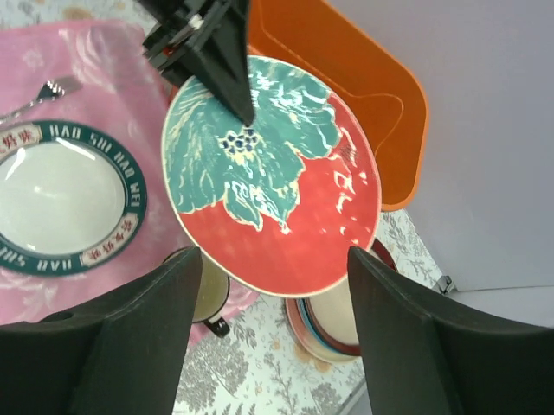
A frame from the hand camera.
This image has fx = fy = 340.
So how far away from us is the point at [156, 378] in this picture? In cm, please. -> That's 9.3 centimetres.
Estimate depth: the point at [268, 194]. In cm, please. -> Close to 29.2 centimetres.
what is the distance from camera to the point at [455, 96] minus the distance to the point at [222, 365]
In cm, please. -> I'd say 8.1 centimetres.
What is the true 3D distance from the point at [196, 30] to the point at [220, 230]? In cm, please. -> Roughly 14.0 centimetres.
How far apart are the point at [455, 96] and the point at [222, 365] in real space, point to point? In cm, please. -> Close to 55.7 centimetres.
